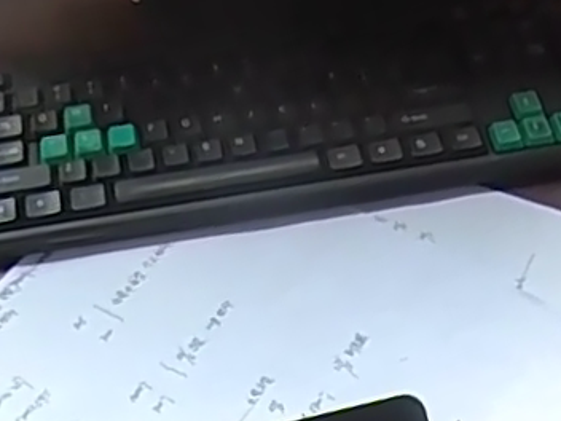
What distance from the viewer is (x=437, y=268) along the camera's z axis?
49.1cm

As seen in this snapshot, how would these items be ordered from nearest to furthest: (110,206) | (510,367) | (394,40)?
(510,367), (110,206), (394,40)

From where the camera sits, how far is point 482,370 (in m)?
0.455

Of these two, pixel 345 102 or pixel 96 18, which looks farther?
pixel 96 18

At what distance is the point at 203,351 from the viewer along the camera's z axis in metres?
0.466

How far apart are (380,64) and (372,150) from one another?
2.57 inches

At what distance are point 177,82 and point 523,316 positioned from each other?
0.242 m

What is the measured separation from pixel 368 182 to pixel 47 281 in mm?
184

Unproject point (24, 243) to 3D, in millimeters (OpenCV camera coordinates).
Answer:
(-138, 18, 502)

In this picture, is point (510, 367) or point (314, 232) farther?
point (314, 232)

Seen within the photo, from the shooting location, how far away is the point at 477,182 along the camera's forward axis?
51.9cm

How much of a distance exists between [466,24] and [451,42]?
0.020 m

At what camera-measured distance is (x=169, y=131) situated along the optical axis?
1.722ft

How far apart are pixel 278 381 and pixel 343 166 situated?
5.07 inches

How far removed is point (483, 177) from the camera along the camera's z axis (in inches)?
20.40

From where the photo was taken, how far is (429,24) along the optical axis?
566 mm

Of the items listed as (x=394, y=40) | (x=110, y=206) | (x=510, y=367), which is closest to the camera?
(x=510, y=367)

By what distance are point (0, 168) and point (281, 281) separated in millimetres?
169

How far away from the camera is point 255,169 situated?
511mm

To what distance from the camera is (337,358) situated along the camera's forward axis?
1.515 ft

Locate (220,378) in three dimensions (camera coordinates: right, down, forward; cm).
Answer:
(-3.0, 8.4, 45.7)

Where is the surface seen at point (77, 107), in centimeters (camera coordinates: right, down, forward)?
(-11.8, -6.0, 53.5)
